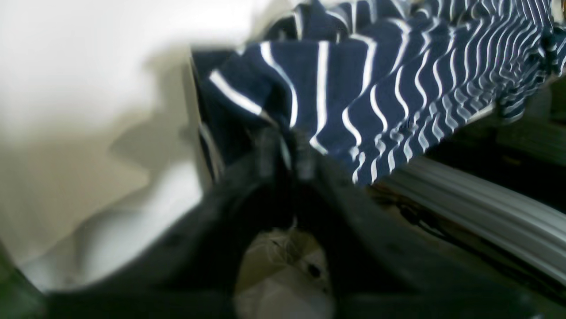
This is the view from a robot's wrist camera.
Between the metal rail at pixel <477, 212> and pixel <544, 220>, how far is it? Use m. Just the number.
0.073
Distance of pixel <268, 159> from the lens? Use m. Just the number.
0.090
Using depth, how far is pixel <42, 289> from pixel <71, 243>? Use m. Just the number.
0.040
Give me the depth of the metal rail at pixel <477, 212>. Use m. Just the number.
0.358
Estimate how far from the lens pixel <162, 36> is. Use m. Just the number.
0.140
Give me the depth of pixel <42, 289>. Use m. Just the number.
0.161
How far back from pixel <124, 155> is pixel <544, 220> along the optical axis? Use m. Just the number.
0.161
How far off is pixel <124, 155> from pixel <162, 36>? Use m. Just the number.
0.077
